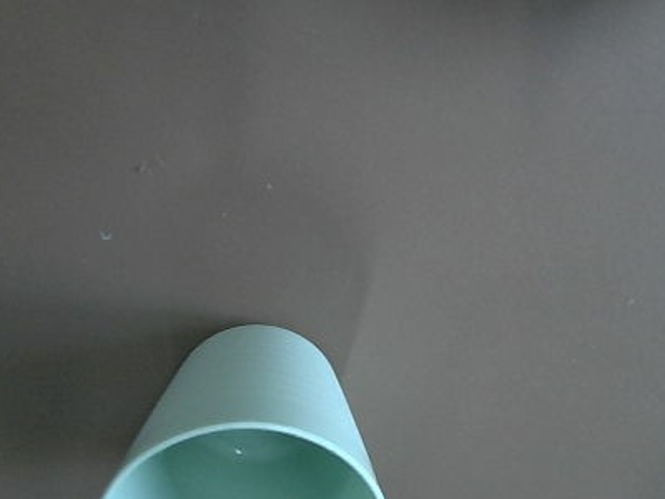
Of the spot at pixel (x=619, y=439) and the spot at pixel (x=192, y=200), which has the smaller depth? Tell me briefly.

The spot at pixel (x=192, y=200) is closest.

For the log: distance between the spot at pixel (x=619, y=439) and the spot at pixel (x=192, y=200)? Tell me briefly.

7.4 inches

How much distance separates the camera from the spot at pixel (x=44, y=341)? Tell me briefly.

10.5 inches or so.

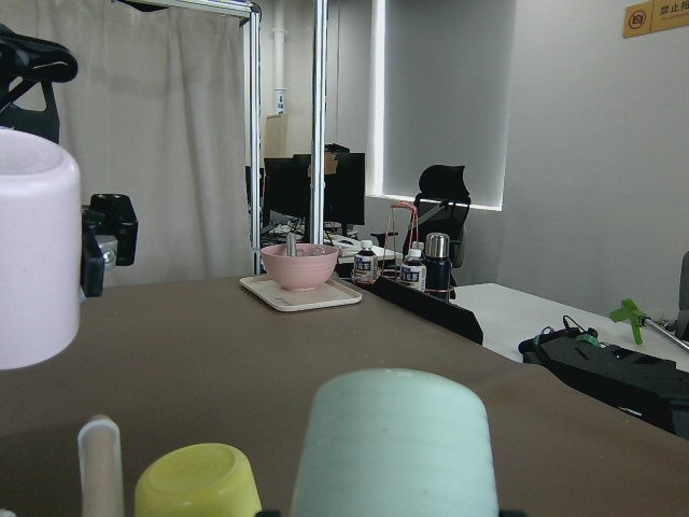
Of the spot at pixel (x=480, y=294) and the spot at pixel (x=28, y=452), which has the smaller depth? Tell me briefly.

The spot at pixel (x=28, y=452) is closest.

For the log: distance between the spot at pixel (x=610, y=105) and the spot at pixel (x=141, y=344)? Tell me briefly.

107.1 inches

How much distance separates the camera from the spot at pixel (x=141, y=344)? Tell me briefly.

34.3 inches or so.

